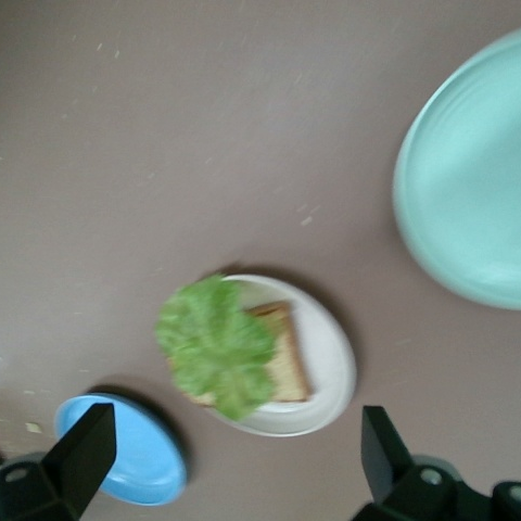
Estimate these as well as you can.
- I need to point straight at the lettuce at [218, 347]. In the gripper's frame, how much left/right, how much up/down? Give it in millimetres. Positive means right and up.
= (-40, -59)
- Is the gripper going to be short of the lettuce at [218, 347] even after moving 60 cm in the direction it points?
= No.
